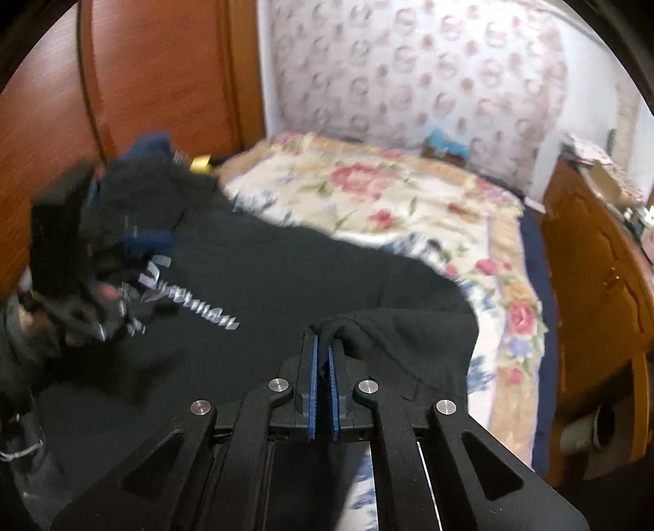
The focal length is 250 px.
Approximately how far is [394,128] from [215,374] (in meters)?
2.006

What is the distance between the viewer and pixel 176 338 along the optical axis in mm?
230

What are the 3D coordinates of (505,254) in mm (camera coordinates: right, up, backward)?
(649, 55, -703)

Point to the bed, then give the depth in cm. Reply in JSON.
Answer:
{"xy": [388, 192], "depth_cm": 93.5}

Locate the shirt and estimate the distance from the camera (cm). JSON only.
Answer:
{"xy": [245, 269], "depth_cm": 29.3}

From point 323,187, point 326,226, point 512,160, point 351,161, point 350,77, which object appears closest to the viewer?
point 326,226

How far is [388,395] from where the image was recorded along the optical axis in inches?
2.93

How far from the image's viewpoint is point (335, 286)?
275mm

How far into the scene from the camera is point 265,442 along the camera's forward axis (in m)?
0.056

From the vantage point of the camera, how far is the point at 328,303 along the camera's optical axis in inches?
10.21

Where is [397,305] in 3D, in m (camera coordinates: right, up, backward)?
(0.080, -0.036, -0.250)

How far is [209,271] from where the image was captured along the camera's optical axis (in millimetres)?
291

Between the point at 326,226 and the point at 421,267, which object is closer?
the point at 421,267

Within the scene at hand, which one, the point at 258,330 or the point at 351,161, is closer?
the point at 258,330

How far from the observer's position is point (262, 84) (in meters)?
1.753

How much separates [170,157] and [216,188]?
0.100 meters

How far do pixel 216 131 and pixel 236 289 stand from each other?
1.162 metres

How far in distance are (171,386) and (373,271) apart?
0.251m

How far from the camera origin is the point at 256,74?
1608 mm
